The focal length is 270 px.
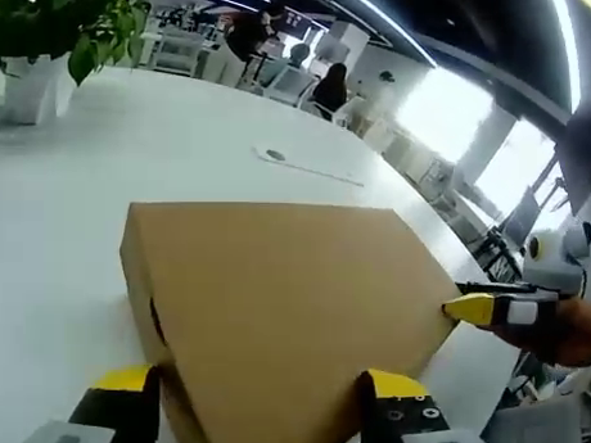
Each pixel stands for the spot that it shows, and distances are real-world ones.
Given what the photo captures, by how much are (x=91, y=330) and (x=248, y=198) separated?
26.2 cm

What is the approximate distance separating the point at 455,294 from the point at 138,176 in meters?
0.39

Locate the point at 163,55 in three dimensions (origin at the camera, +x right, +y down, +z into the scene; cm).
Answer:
(-130.0, -179.7, 221.5)

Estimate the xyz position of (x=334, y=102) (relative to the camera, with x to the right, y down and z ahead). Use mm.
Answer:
(456, -1311, 2757)

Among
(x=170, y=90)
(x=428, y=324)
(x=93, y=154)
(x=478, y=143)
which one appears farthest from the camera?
(x=478, y=143)

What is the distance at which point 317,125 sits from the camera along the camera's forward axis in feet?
3.20

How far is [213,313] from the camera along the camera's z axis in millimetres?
100

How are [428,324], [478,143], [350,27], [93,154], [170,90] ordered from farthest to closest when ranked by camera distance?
[350,27] > [478,143] > [170,90] > [93,154] > [428,324]

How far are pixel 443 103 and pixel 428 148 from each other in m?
0.94

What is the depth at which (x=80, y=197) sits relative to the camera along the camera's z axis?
0.728 feet

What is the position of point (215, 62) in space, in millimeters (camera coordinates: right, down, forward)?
(-740, -1618, 2288)

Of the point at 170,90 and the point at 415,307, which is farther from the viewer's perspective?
the point at 170,90

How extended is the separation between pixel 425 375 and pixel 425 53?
17.557 feet

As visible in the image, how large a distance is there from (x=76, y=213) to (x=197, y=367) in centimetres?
23.0

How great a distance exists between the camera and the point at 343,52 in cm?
311.3

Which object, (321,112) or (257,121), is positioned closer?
(257,121)

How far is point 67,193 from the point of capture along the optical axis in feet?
0.71

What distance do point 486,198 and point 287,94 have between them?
331.5cm

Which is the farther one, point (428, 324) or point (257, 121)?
point (257, 121)

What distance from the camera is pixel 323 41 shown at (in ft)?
9.59

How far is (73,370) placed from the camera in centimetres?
11.1

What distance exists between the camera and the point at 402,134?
13.606 feet

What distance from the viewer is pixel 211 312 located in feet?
0.33
